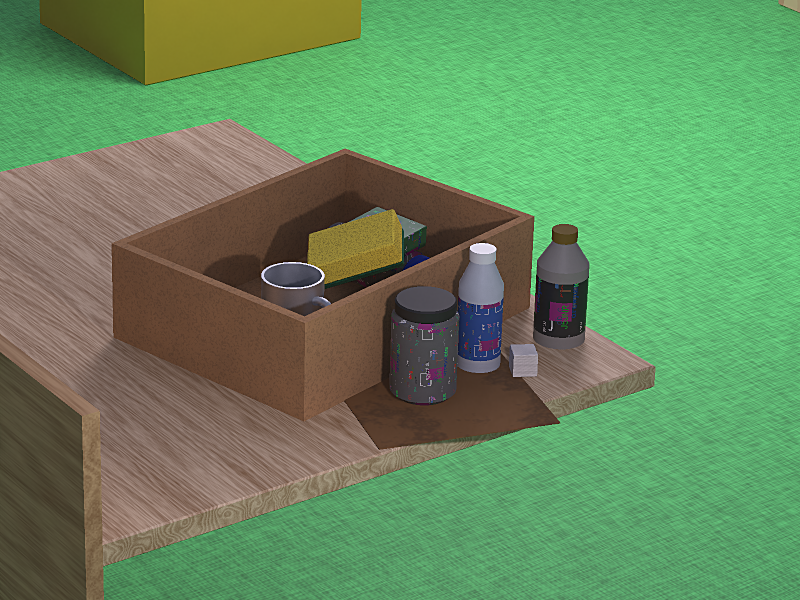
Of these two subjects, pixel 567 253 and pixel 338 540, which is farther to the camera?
pixel 338 540

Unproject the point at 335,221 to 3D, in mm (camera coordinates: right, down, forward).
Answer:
(-80, -98, 3405)

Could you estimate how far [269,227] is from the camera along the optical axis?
3309 millimetres

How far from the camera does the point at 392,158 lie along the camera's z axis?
17.498 feet

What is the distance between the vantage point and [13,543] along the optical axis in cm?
286.4

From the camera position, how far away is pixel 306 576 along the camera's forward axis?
391.2cm

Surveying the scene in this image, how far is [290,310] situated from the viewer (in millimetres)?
3066

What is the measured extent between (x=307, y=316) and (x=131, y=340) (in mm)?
284

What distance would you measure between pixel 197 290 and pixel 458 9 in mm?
3176

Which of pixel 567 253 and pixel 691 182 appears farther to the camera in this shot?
pixel 691 182

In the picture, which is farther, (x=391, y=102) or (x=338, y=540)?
(x=391, y=102)

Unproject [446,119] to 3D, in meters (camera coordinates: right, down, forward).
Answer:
(0.094, -0.365, 5.527)

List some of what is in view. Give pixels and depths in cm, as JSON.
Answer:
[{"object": "sponge", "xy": [357, 248], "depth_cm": 314.6}, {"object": "block", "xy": [523, 360], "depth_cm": 309.4}]

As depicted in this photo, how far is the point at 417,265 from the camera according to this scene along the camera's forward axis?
10.123 feet

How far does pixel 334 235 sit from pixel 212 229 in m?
0.152

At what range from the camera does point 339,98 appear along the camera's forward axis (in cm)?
561.7

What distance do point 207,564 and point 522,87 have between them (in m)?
2.023

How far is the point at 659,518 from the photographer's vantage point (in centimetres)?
409.0
